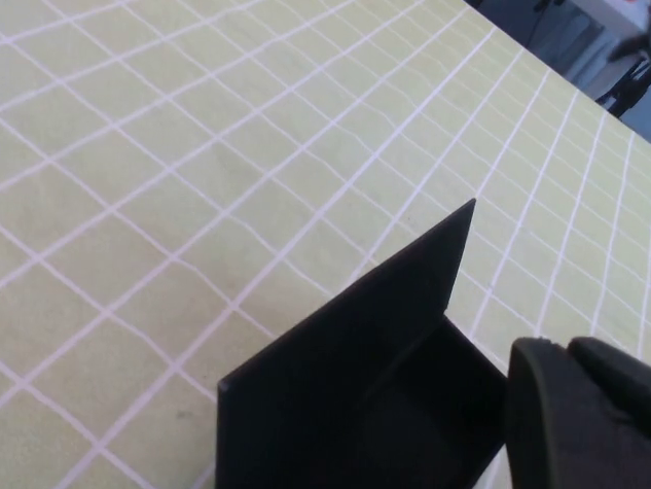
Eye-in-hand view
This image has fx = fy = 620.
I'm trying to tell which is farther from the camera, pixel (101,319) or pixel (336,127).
Pixel (336,127)
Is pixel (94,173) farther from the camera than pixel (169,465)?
Yep
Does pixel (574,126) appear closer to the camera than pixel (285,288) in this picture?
Nope
